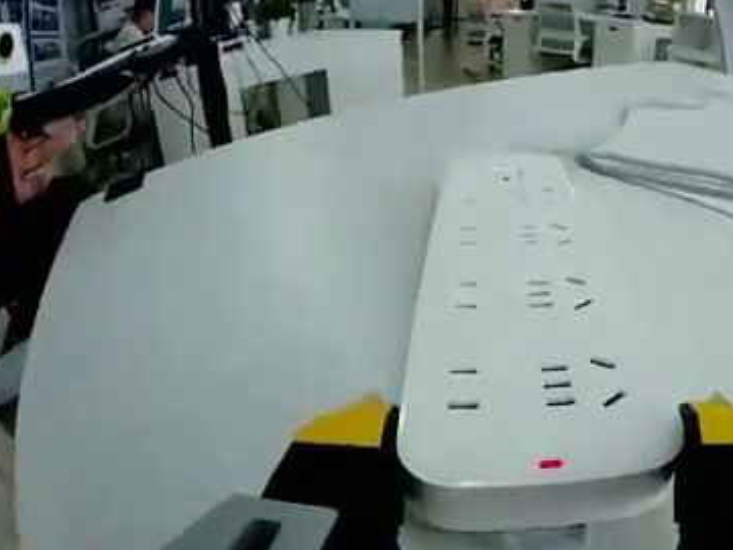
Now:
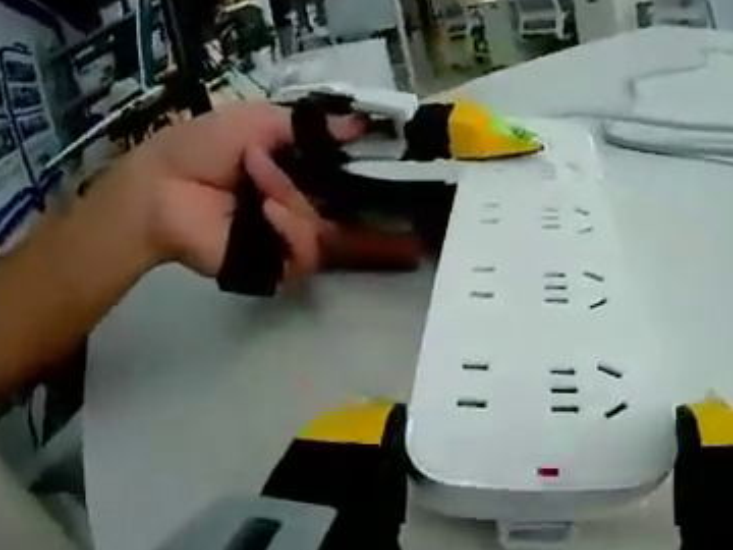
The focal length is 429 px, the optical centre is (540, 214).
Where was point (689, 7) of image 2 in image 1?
[706, 50]
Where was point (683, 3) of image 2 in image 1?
[701, 45]
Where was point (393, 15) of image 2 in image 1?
[415, 10]
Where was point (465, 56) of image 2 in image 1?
[478, 62]
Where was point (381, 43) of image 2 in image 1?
[397, 36]
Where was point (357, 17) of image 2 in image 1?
[380, 5]
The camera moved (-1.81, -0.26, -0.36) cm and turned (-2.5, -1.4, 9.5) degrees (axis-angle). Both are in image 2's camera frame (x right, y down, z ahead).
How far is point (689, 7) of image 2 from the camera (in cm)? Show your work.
Same point in image 1: (706, 50)
Lens distortion: too large to triangulate
Depth by eye: about 299.0 cm
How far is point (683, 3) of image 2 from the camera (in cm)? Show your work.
Same point in image 1: (701, 45)
Lens distortion: too large to triangulate
Depth by eye: about 300.9 cm
